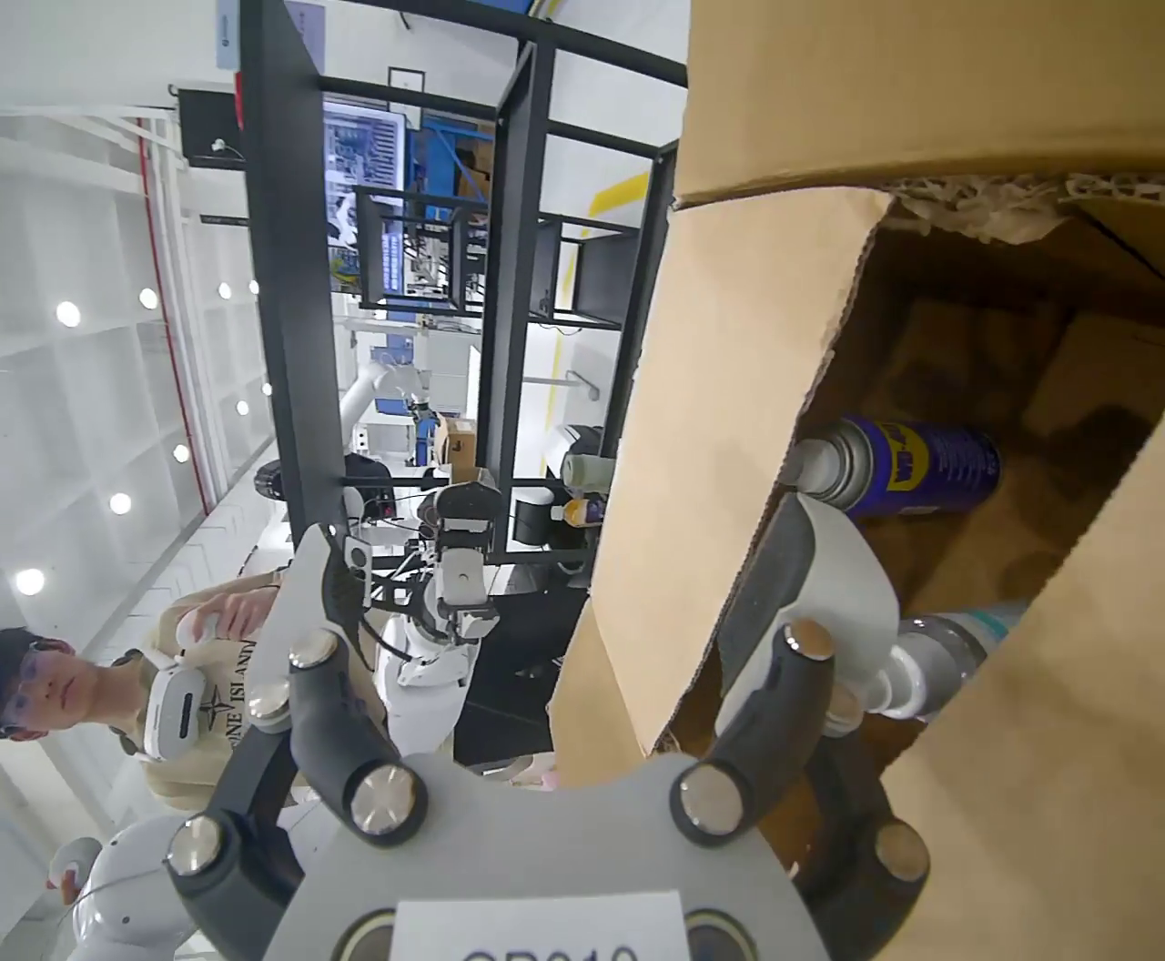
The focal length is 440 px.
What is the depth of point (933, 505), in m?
0.199
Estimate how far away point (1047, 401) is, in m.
0.184
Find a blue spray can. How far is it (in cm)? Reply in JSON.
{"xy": [917, 464], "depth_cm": 18.7}
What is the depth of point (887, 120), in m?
0.094
